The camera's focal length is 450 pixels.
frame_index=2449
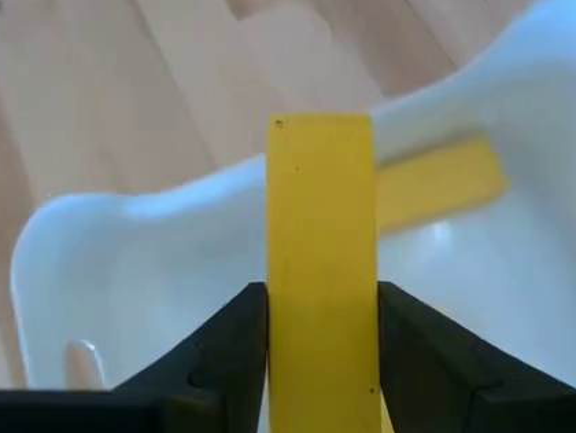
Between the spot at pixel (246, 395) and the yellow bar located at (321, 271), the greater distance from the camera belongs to the yellow bar located at (321, 271).
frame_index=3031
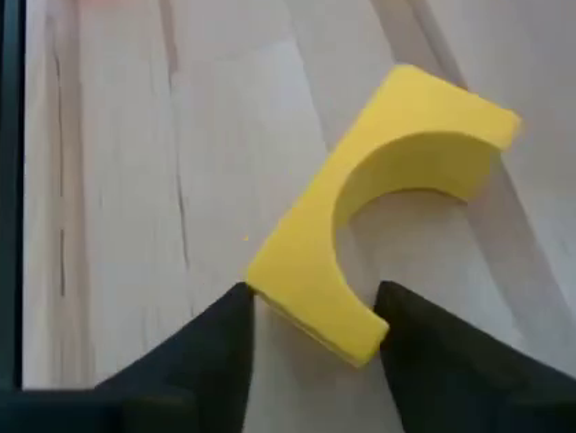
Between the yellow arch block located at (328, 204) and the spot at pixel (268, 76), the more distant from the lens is the spot at pixel (268, 76).
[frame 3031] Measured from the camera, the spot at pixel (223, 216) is 120 mm away.
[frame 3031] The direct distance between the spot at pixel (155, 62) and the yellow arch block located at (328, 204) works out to 89 mm.
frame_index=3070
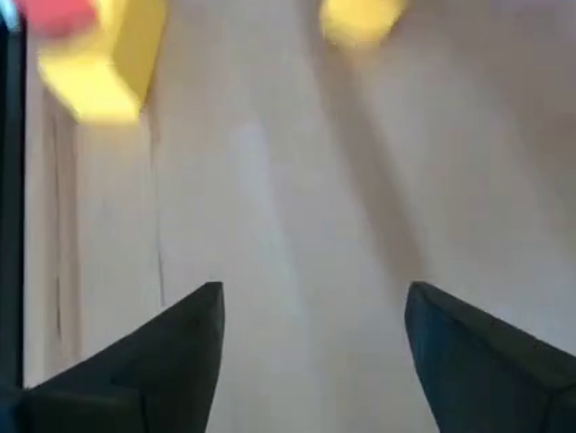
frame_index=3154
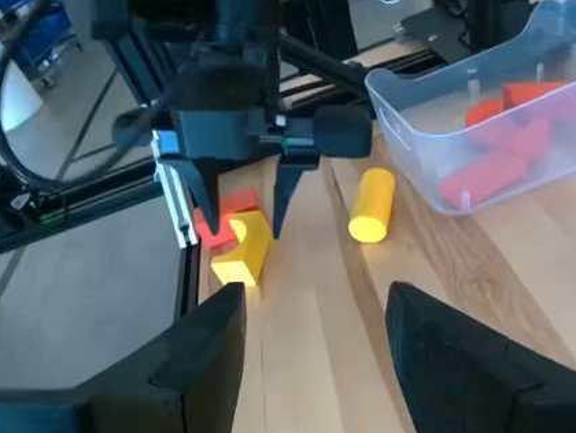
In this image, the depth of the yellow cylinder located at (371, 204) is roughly 357 mm.
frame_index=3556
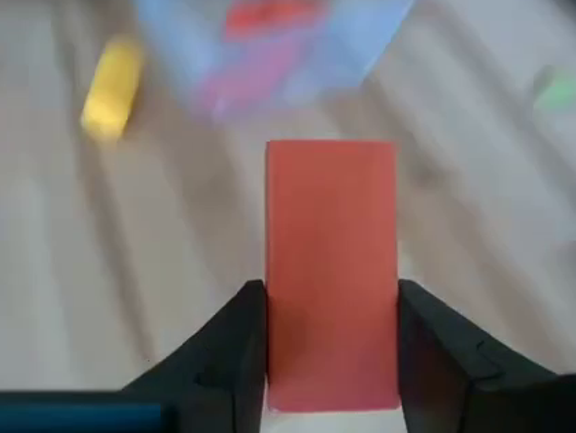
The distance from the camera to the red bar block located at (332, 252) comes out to 101 mm.
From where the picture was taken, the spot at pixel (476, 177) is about 371 mm away.
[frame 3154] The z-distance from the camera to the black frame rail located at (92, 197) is 535 mm.
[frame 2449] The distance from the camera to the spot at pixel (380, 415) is 92 mm.
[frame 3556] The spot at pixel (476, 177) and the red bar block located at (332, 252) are 309 mm apart.
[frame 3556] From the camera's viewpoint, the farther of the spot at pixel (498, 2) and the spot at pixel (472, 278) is the spot at pixel (498, 2).
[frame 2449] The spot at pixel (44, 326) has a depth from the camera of 208 mm.
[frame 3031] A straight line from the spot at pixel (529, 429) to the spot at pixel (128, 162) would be 117 mm long.
